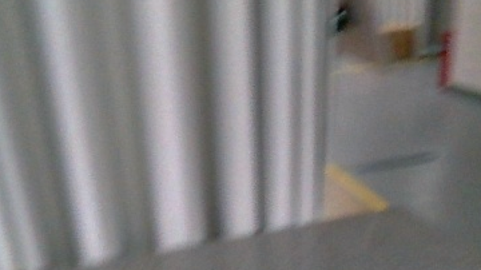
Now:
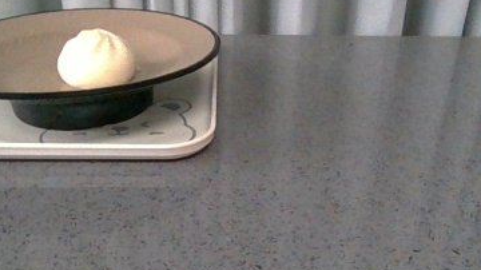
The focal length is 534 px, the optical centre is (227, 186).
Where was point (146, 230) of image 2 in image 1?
out of view
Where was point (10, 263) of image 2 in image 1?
out of view
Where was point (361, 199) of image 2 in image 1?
out of view
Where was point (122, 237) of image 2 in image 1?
out of view
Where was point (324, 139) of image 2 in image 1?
out of view
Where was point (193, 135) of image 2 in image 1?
out of view
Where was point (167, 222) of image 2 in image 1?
out of view
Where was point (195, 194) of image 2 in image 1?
out of view
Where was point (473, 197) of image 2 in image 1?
out of view
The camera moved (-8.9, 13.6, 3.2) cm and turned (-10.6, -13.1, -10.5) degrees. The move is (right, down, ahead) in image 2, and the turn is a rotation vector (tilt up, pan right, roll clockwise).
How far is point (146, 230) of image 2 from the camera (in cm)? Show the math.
Match in image 1: out of view, so can't triangulate
Estimated depth: about 29.7 cm
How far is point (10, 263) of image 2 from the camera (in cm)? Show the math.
Match in image 1: out of view, so can't triangulate
Estimated depth: about 27.1 cm
